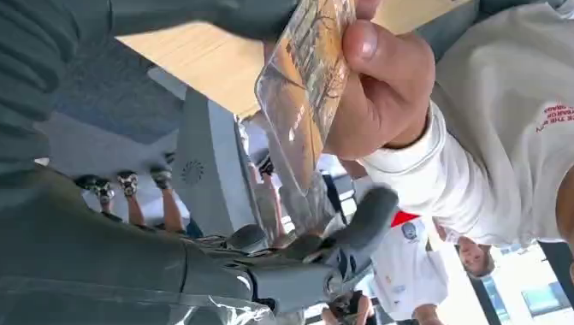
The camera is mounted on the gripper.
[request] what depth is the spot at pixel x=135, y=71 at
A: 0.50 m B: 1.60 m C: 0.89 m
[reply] B: 1.60 m
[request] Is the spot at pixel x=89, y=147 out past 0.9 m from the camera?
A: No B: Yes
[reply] B: Yes
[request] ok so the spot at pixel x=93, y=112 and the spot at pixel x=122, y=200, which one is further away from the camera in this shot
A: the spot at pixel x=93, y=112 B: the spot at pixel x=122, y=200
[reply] B: the spot at pixel x=122, y=200
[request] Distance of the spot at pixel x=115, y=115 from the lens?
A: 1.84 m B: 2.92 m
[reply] A: 1.84 m
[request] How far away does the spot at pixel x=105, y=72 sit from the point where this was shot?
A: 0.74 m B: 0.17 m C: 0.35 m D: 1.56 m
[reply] D: 1.56 m
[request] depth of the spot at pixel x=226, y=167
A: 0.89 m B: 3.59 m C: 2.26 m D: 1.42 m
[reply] D: 1.42 m
